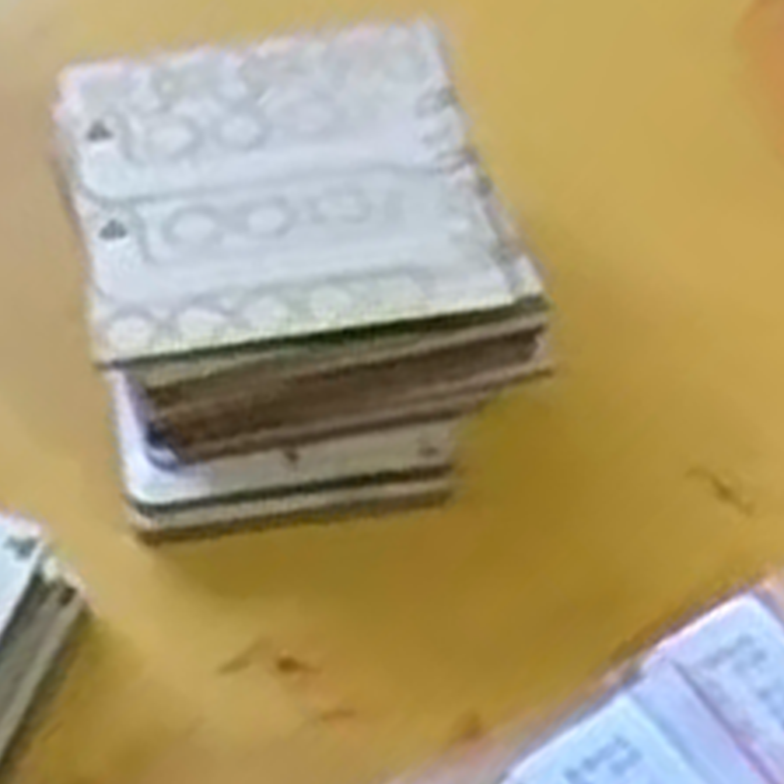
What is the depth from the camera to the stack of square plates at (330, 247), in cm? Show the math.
Edge pixels: (271, 37), (357, 511)
Actual span across the view: about 11.2 cm
Span in the image = sqrt((357 - 271)^2 + (511 - 37)^2) = 482 px
Focal length: about 2390 px
Depth = focal length * actual span / span in the image = 2390 * 11.2 / 482 = 55.5 cm
